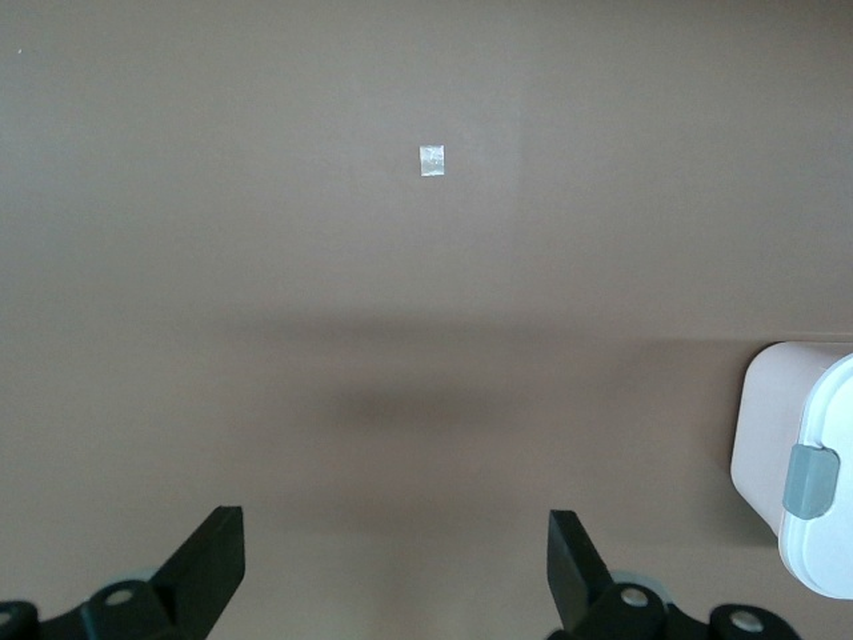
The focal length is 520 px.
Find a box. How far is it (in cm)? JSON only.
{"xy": [807, 467], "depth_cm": 44.6}
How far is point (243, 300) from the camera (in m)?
0.558
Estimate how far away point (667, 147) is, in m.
0.527
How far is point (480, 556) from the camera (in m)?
0.632
